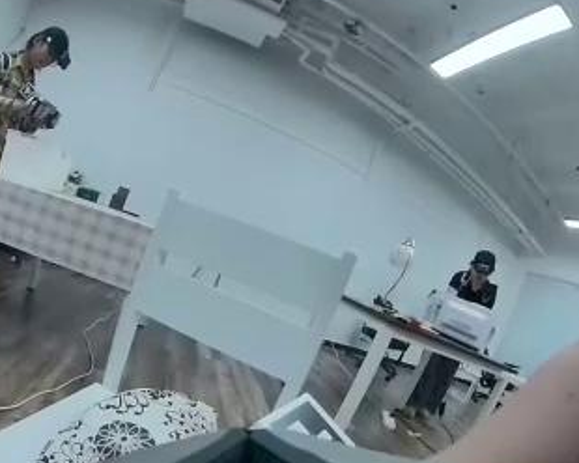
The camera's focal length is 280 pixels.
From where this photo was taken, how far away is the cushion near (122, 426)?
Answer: Depth: 0.25 meters.
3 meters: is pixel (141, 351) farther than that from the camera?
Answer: no
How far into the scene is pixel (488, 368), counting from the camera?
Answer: Maybe 1.35 meters.
